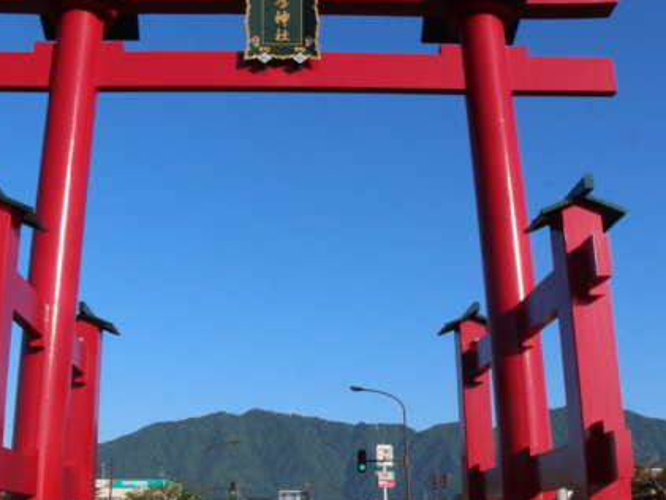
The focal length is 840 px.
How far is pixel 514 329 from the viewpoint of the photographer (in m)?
23.3

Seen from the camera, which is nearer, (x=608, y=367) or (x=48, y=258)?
(x=608, y=367)

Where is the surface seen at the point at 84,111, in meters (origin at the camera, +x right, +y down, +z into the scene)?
(-7.47, -4.17, 24.73)

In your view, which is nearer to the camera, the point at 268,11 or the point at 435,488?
the point at 268,11

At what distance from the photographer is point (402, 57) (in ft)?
84.7

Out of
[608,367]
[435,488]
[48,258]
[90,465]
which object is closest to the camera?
[608,367]

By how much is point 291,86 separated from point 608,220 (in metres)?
10.1

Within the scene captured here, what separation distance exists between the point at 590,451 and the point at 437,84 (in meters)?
12.3

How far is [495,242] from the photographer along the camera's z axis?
24.1 meters

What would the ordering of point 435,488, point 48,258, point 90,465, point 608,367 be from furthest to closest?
point 435,488
point 90,465
point 48,258
point 608,367

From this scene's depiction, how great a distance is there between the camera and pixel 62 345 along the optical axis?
74.9 feet

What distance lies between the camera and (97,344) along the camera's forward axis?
29.8 meters

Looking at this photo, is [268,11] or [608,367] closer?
[608,367]

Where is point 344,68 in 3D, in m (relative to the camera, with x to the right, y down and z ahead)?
(0.32, -5.48, 25.36)

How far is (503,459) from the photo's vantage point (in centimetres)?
2307

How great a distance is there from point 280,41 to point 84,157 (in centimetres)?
687

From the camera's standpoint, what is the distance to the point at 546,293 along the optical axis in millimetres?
20648

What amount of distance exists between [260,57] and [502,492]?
14.6 m

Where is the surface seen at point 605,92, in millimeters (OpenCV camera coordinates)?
(8234, -4782, 25986)

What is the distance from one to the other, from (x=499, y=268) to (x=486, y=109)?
16.1 feet

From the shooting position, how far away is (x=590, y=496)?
700 inches

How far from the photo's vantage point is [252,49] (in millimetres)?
25175

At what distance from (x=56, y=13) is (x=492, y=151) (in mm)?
14220
